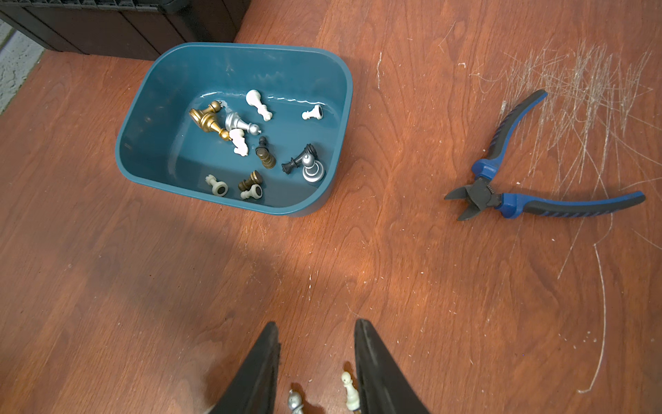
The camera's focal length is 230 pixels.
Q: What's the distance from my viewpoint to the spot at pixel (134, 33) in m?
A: ~0.310 m
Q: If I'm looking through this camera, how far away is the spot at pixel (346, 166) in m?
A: ~0.265 m
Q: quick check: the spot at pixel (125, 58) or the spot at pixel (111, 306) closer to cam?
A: The spot at pixel (111, 306)
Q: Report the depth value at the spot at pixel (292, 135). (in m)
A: ~0.285 m
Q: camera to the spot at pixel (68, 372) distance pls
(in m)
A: ~0.266 m
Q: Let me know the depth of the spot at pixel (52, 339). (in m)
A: ~0.281 m
